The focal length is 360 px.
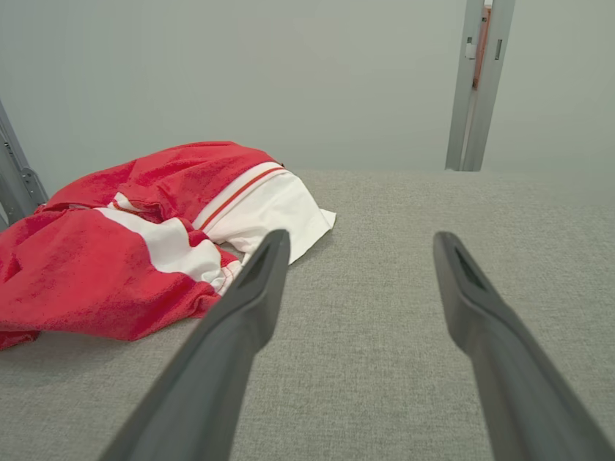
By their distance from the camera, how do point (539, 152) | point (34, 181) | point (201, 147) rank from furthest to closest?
point (34, 181)
point (539, 152)
point (201, 147)

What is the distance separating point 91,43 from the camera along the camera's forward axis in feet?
2.422

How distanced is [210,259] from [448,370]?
0.182 metres

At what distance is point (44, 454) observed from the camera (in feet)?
0.660

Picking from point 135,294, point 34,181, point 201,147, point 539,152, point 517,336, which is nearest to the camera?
point 517,336

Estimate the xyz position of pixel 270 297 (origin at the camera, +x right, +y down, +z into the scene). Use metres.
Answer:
(-0.008, 0.016, 0.086)

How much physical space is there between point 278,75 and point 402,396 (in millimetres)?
662

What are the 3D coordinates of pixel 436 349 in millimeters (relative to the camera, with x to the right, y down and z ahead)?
(81, 75, 218)

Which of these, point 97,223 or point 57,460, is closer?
point 57,460

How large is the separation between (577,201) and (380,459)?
0.338 metres

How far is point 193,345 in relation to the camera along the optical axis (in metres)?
0.070

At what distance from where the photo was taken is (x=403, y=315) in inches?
9.56

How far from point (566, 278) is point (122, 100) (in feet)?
2.825

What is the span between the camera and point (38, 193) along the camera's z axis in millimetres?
941

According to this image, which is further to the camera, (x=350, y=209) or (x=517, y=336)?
(x=350, y=209)

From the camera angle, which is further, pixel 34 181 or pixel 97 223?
pixel 34 181

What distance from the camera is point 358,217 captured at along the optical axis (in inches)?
13.80

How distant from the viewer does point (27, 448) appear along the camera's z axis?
0.672ft

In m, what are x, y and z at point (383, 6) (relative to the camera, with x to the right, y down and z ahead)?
(0.136, -0.402, 0.616)

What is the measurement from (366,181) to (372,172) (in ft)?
0.105

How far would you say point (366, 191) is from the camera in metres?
0.403

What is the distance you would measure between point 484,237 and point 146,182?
31.9 cm

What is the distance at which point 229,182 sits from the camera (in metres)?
0.332
